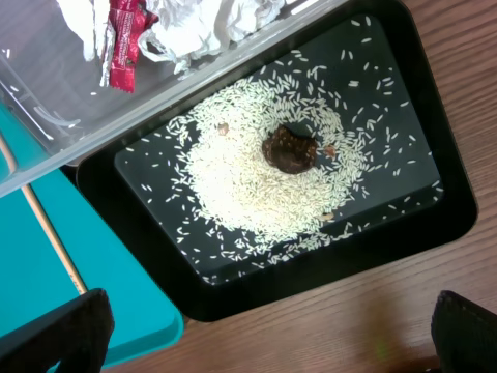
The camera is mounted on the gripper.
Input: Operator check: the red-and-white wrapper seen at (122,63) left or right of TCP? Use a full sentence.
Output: Relative to the gripper, the red-and-white wrapper seen at (122,63) is on the left.
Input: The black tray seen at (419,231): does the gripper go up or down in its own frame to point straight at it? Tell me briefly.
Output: Move down.
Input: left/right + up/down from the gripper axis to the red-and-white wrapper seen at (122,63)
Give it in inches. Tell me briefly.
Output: Go 3.9 inches to the left and 2.1 inches up.
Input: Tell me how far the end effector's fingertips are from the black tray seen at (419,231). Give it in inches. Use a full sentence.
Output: From the fingertips, the distance to the black tray seen at (419,231) comes to 8.8 inches.
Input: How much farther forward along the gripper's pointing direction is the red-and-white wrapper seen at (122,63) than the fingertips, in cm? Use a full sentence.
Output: Only counting the approach direction, the red-and-white wrapper seen at (122,63) is forward of the fingertip plane by 16.2 centimeters.
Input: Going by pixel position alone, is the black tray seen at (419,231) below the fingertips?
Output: No.
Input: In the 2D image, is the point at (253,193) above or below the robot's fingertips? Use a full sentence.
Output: The point at (253,193) appears above the robot's fingertips in the 2D image.
